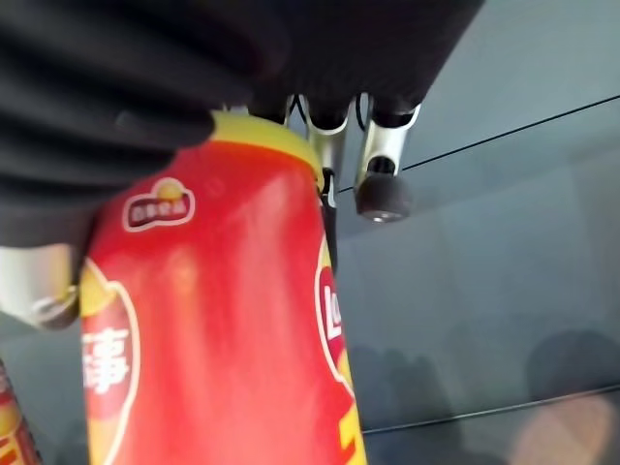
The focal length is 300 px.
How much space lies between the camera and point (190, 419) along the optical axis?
0.198ft

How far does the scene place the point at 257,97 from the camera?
0.289ft

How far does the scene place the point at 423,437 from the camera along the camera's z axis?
12.35 inches

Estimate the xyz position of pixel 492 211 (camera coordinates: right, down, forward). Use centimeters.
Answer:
(18.4, -3.3, 28.6)

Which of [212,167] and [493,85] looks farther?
[493,85]

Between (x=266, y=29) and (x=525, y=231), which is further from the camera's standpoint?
(x=525, y=231)

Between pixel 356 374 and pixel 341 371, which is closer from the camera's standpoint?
pixel 341 371

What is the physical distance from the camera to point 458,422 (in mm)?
310

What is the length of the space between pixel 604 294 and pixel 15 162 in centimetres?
39.3

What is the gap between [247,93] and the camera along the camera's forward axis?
0.062m

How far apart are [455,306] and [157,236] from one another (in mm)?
307

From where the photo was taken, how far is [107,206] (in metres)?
0.069

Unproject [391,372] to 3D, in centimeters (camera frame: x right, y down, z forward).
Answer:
(10.2, 13.2, 32.3)

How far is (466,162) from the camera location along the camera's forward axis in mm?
287

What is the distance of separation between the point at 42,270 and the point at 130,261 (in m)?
0.019

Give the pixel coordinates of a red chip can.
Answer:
(214, 321)

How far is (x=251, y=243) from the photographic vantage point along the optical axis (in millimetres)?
69

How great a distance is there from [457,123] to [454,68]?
0.050 m
